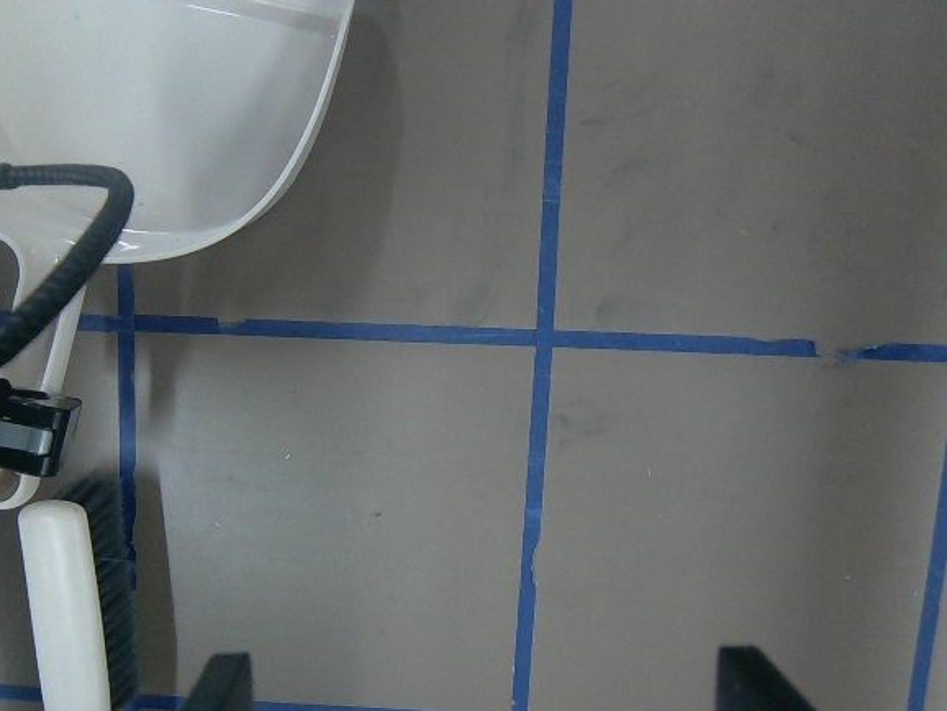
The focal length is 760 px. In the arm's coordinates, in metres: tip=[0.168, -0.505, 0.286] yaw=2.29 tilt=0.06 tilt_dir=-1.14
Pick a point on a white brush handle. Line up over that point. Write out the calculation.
White brush handle: at (53, 528)
Going straight down, the gripper lands at: (475, 454)
Gap right in the picture ≈ -0.227 m
Gap up in the picture ≈ -0.029 m
Picture right, in the arm's axes = (cos(yaw), sin(yaw)) = (cos(2.29), sin(2.29)) = (-0.659, 0.752)
Picture up, in the arm's axes = (-sin(yaw), cos(yaw)) = (-0.752, -0.659)
Move = gap right * picture right + gap up * picture up = -0.227 * (-0.659, 0.752) + (-0.029) * (-0.752, -0.659) = (0.171, -0.152) m
New position = tip + move = (0.168, -0.505) + (0.171, -0.152) = (0.339, -0.657) m
Distance to move = sqrt(0.171^2 + (-0.152)^2) = 0.229 m
Lined up already (within 0.02 m)? 0.229 >= 0.02, so no
